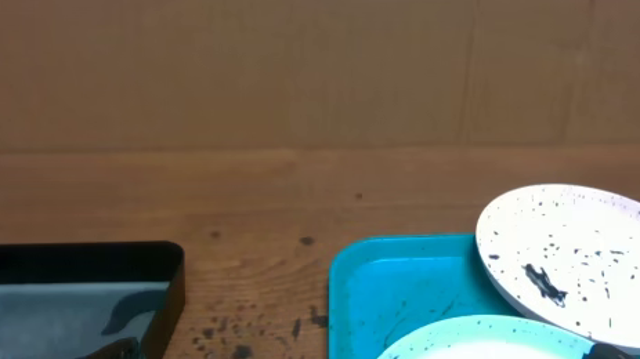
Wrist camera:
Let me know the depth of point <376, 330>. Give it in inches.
Around 12.3in.

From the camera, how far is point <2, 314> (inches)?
About 13.7in from the camera.

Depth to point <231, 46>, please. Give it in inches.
That's 22.8in.

